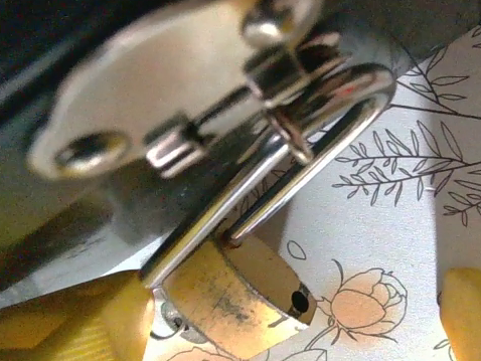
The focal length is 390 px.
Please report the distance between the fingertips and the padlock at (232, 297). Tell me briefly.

Something like 1.7 centimetres.

